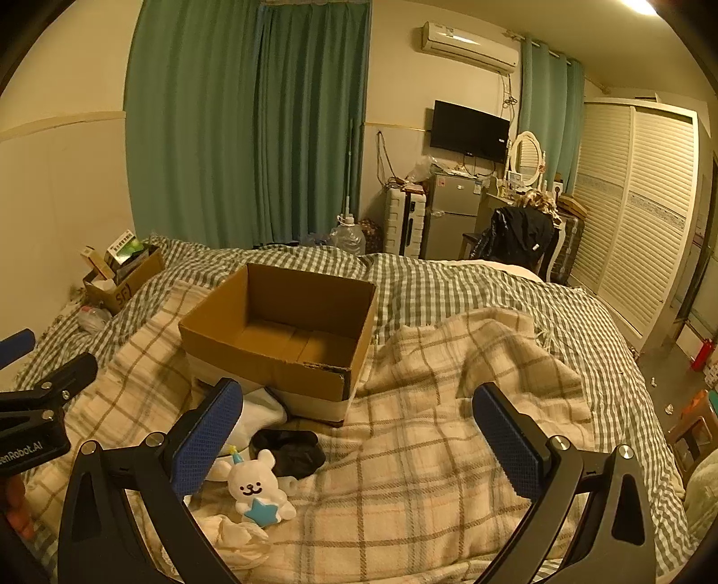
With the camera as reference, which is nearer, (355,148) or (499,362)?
(499,362)

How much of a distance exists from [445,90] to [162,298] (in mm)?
2487

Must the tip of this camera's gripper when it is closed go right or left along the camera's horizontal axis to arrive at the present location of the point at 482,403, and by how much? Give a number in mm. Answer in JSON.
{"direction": "right", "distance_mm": 46}

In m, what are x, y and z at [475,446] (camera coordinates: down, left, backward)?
(0.145, -0.117, -0.233)

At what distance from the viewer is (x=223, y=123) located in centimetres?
133.3

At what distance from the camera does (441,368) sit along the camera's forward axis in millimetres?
361

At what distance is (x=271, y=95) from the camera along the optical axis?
179.3 cm

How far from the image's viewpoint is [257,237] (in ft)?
7.78

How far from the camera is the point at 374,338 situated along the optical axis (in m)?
0.46

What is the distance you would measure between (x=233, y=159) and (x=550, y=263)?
279.2cm

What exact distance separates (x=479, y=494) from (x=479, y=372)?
0.18 m

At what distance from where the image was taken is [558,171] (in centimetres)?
201.7

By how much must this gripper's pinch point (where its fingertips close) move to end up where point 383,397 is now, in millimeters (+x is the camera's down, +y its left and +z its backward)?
(91, -31, -220)

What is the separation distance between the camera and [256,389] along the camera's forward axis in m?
0.29

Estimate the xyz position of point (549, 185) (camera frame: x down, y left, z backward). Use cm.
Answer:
(-113.8, -188.1, -207.5)

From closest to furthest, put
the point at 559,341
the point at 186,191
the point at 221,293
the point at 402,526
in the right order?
the point at 402,526 < the point at 221,293 < the point at 559,341 < the point at 186,191

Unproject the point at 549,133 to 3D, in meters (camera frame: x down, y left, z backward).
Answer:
(-1.622, -1.843, -1.821)

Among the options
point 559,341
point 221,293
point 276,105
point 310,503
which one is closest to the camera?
point 310,503

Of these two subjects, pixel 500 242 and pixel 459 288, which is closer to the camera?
pixel 459 288

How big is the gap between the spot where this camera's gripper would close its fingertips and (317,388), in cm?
15.8

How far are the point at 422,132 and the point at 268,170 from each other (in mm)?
1361

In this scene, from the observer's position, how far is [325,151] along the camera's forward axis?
6.967ft

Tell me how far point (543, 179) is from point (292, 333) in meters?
2.77

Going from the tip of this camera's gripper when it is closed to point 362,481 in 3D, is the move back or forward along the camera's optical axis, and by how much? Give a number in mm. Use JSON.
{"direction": "forward", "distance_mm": 92}

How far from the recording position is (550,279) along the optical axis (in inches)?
87.91

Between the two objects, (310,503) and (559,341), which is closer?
(310,503)

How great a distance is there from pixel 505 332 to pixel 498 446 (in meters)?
0.32
